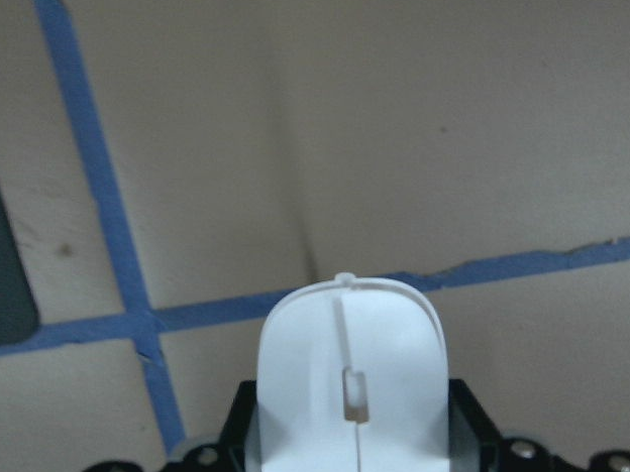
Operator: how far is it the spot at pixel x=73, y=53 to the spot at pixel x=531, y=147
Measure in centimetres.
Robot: Around 16.0 centimetres.
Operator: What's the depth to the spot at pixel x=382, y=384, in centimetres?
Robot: Around 13.1 centimetres.
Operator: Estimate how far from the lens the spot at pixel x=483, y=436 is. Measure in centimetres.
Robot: Around 11.8 centimetres.
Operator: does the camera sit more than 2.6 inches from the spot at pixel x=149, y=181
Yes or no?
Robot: Yes.
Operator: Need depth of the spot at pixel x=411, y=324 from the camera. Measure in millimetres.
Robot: Around 130 millimetres.
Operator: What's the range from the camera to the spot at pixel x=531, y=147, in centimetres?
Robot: Around 17.1 centimetres.
